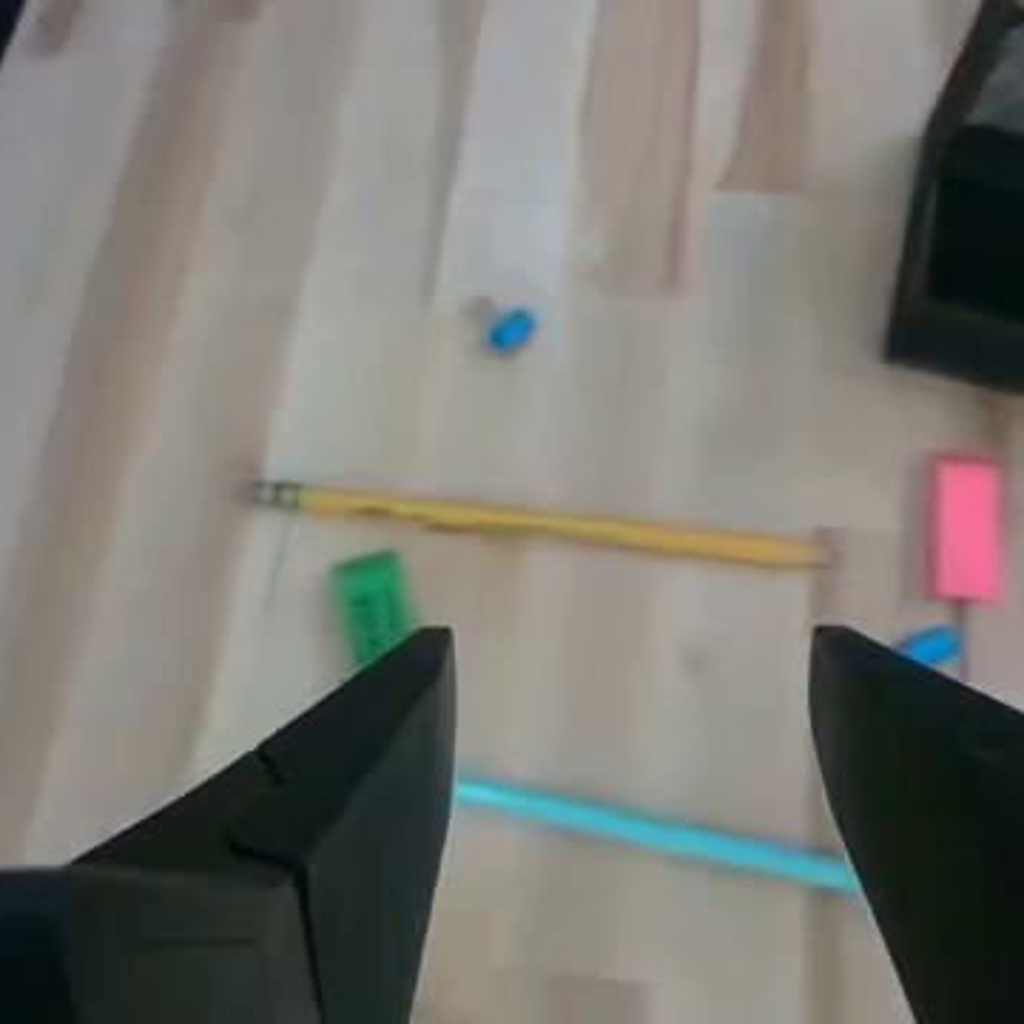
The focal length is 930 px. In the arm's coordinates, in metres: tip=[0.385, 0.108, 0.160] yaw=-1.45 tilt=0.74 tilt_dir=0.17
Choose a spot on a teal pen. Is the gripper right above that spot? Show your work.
Teal pen: pixel (641, 829)
Spot straight below the gripper: (627, 790)
Error right in the image: about 0.004 m
Error up in the image: about -0.011 m
Image right, in the arm's axes = (cos(yaw), sin(yaw)) = (cos(-1.45), sin(-1.45)) = (0.121, -0.993)
Image up, in the arm's axes = (-sin(yaw), cos(yaw)) = (0.993, 0.121)
Move = error right * image right + error up * image up = 0.004 * (0.121, -0.993) + (-0.011) * (0.993, 0.121) = (-0.010, -0.005) m
New position = tip + move = (0.385, 0.108) + (-0.010, -0.005) = (0.375, 0.103) m
Length of the move = sqrt((-0.010)^2 + (-0.005)^2) = 0.011 m
Lined up (within 0.02 m)? 0.011 < 0.02, so yes
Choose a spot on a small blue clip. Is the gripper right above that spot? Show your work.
Small blue clip: pixel (504, 325)
Spot straight below the gripper: (627, 790)
Error right in the image: about -0.039 m
Error up in the image: about 0.150 m
Image right, in the arm's axes = (cos(yaw), sin(yaw)) = (cos(-1.45), sin(-1.45)) = (0.121, -0.993)
Image up, in the arm's axes = (-sin(yaw), cos(yaw)) = (0.993, 0.121)
Move = error right * image right + error up * image up = -0.039 * (0.121, -0.993) + 0.150 * (0.993, 0.121) = (0.144, 0.057) m
New position = tip + move = (0.385, 0.108) + (0.144, 0.057) = (0.529, 0.165) m
Length of the move = sqrt(0.144^2 + 0.057^2) = 0.155 m
Lined up (within 0.02 m)? 0.155 >= 0.02, so no
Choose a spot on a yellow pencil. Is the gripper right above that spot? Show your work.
Yellow pencil: pixel (547, 527)
Spot straight below the gripper: (627, 790)
Error right in the image: about -0.024 m
Error up in the image: about 0.078 m
Image right, in the arm's axes = (cos(yaw), sin(yaw)) = (cos(-1.45), sin(-1.45)) = (0.121, -0.993)
Image up, in the arm's axes = (-sin(yaw), cos(yaw)) = (0.993, 0.121)
Move = error right * image right + error up * image up = -0.024 * (0.121, -0.993) + 0.078 * (0.993, 0.121) = (0.075, 0.033) m
New position = tip + move = (0.385, 0.108) + (0.075, 0.033) = (0.460, 0.141) m
Length of the move = sqrt(0.075^2 + 0.033^2) = 0.082 m
Lined up (within 0.02 m)? 0.082 >= 0.02, so no
